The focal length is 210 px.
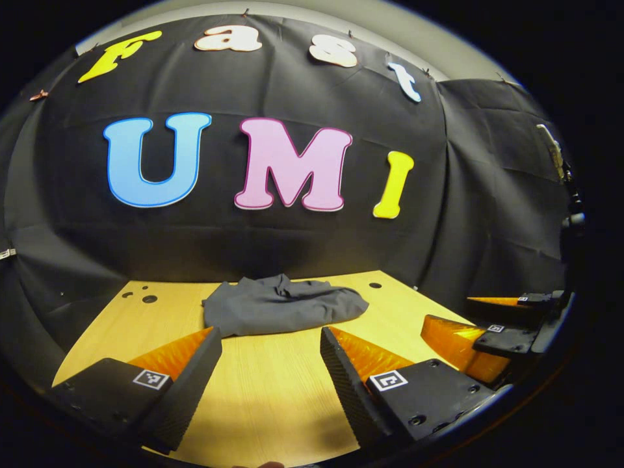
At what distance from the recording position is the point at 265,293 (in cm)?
60.5

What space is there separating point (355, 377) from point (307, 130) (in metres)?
0.65

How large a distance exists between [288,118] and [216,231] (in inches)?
17.75

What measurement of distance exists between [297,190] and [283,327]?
17.32 inches

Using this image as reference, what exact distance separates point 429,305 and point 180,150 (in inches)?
37.37

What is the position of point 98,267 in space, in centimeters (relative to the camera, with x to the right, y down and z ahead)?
(-74.3, 13.4, 43.2)

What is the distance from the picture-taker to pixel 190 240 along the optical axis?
22.27 inches

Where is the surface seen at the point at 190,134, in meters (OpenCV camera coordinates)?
(-0.323, -0.326, 0.446)

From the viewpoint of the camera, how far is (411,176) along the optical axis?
2.482ft

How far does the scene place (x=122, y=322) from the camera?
1.094ft

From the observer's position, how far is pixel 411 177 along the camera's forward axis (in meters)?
0.76

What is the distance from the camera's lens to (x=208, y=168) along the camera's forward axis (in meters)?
0.51

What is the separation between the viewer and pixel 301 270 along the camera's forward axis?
74.5cm

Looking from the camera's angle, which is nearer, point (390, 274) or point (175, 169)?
point (175, 169)

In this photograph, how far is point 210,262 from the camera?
0.63 m

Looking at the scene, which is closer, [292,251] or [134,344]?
[134,344]
